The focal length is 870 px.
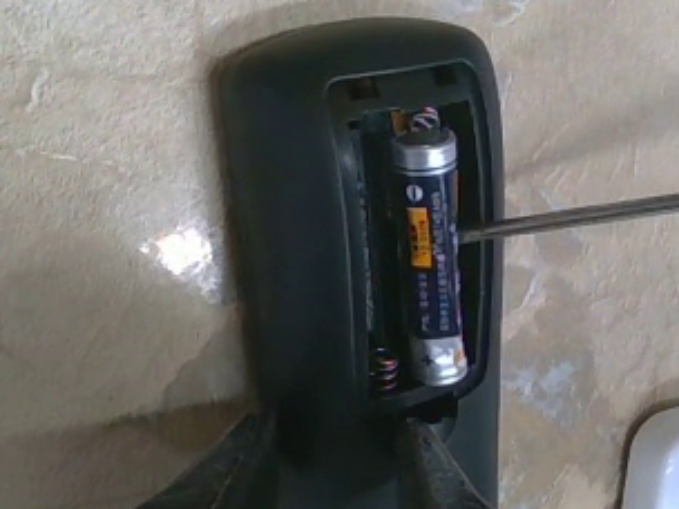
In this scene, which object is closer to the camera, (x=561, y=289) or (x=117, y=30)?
(x=117, y=30)

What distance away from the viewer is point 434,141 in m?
0.133

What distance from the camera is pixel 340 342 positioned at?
0.454ft

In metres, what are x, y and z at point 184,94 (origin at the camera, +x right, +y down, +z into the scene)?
(-0.023, -0.024, 0.135)

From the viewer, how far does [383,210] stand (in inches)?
5.37

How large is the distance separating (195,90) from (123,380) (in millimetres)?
47

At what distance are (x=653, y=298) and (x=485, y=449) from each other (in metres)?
0.068

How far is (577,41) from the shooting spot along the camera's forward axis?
0.173 m

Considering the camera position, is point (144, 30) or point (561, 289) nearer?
point (144, 30)

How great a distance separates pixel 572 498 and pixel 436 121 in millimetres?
115

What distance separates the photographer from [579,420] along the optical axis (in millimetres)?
201

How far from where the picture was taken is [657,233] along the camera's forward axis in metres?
0.199

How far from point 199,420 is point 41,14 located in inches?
2.72

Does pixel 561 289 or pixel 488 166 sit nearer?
pixel 488 166

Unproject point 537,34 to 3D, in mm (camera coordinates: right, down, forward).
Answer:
(38, -42, 167)

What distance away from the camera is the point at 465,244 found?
0.144 metres

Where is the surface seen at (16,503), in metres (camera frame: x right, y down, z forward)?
(-0.050, 0.039, 0.137)

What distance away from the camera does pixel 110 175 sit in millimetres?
132

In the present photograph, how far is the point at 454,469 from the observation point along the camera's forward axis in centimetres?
11.7

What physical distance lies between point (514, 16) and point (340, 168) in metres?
0.056

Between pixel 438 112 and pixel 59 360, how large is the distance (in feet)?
0.229
